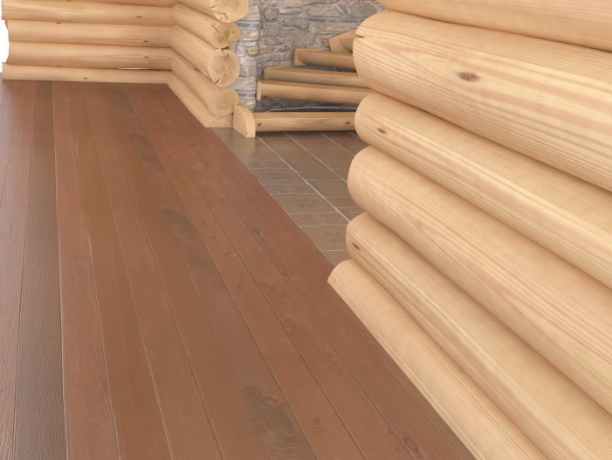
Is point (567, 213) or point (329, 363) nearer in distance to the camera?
point (567, 213)

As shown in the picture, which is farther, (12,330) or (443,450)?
(12,330)

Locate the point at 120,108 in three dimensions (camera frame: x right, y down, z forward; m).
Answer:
(-2.30, -1.51, 9.55)

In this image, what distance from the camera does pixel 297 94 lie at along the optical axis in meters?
9.19

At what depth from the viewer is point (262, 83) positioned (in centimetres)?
908

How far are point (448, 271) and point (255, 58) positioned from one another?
5915mm

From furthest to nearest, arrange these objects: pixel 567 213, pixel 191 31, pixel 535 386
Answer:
1. pixel 191 31
2. pixel 535 386
3. pixel 567 213

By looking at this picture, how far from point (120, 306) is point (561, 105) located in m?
2.61

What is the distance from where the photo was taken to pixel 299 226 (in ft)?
19.0

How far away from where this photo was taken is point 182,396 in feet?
11.3

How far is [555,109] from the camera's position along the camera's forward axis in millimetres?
2697

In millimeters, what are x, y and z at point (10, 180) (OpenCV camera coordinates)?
(-2433, -406, 6325)

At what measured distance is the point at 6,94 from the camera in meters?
9.82

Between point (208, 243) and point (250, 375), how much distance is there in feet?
5.86

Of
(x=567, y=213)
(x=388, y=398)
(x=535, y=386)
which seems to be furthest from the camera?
(x=388, y=398)

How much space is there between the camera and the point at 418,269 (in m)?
3.93

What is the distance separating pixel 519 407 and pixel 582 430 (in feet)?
1.08

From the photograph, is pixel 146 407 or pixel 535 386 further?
pixel 146 407

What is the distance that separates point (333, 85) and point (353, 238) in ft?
17.7

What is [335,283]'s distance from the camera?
15.5 ft

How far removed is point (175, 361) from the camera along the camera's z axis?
12.2 ft

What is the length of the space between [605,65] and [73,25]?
381 inches

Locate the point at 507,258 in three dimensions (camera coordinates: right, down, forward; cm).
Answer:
(80, 11, 309)
